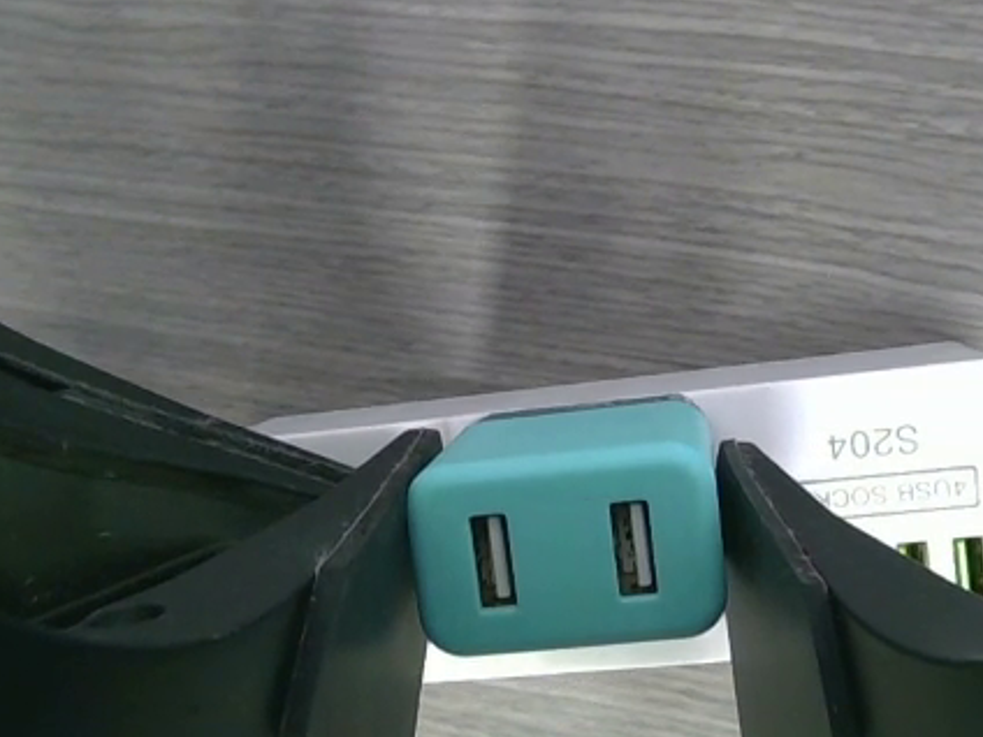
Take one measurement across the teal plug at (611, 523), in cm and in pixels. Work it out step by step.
Physical size ≈ 3.9 cm
Edge pixels: (412, 542), (719, 513)
Apparent size = sqrt((719 - 412)^2 + (542 - 513)^2) = 308 px
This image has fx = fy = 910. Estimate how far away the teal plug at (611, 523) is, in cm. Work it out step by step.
Depth = focal length * physical size / apparent size = 910 * 3.9 / 308 = 11.5 cm
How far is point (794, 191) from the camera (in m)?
0.180
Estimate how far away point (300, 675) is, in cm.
7.7
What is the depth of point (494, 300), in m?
0.189
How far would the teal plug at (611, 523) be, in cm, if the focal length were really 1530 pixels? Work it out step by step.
Depth = focal length * physical size / apparent size = 1530 * 3.9 / 308 = 19.4 cm
